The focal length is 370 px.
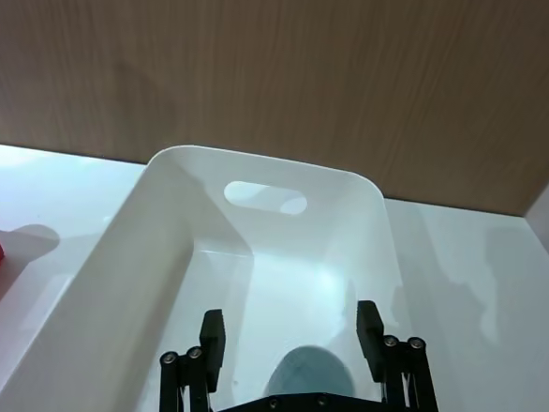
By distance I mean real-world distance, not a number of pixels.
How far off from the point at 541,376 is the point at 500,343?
39mm

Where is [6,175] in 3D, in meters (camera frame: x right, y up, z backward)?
(-0.319, 0.036, -0.441)

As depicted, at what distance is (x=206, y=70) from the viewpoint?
0.403 m

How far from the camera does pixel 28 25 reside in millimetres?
383

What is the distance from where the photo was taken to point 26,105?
0.445m

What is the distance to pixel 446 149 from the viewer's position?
1.464 ft

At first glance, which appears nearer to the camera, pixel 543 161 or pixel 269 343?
pixel 269 343

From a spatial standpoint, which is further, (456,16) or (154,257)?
(456,16)

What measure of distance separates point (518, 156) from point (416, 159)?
123 millimetres

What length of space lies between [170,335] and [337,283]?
163 millimetres

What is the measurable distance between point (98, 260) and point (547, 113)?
0.473 m

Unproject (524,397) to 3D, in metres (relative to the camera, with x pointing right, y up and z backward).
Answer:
(0.217, -0.167, -0.316)

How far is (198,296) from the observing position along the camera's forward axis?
348 millimetres

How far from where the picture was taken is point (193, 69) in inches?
15.87

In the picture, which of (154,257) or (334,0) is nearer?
(154,257)

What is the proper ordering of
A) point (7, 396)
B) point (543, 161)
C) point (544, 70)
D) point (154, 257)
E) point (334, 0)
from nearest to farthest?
point (7, 396) → point (154, 257) → point (334, 0) → point (544, 70) → point (543, 161)

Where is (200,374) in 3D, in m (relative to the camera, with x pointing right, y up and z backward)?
(-0.027, -0.062, -0.136)

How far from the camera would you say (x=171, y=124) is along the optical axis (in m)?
0.451

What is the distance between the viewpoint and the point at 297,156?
469 mm

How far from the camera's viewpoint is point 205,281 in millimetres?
361

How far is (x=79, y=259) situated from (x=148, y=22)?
247 millimetres

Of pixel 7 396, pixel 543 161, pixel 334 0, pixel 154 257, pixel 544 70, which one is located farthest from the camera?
pixel 543 161

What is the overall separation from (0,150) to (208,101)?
0.282 m
